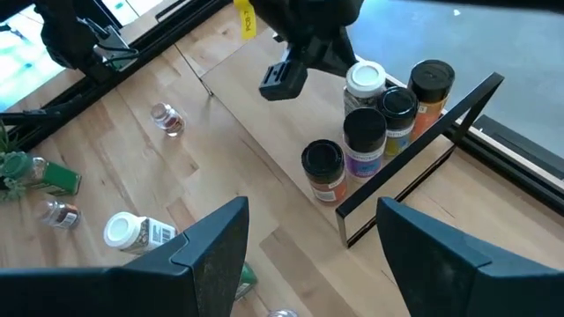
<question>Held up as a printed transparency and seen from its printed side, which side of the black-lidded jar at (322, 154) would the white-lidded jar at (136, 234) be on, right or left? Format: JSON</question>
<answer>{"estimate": "left"}</answer>
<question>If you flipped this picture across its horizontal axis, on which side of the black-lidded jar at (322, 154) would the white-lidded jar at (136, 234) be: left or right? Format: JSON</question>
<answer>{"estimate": "left"}</answer>
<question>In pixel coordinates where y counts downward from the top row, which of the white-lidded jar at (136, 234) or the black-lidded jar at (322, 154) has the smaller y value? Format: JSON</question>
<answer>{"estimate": "the black-lidded jar"}</answer>
